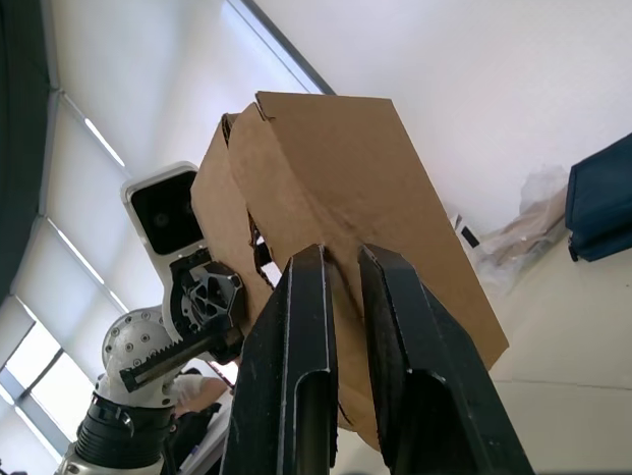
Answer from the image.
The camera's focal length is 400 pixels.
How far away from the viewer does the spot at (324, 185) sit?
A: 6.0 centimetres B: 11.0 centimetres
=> B
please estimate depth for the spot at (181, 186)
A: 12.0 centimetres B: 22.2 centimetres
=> B
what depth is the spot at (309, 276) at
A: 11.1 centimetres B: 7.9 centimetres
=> B
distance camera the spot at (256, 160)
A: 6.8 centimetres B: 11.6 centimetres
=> B
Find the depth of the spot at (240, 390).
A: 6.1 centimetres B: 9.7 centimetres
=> A
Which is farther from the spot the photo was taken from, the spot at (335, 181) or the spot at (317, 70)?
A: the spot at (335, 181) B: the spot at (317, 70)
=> B
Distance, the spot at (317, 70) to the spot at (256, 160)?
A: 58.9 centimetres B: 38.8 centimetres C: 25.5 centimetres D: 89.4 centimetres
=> D
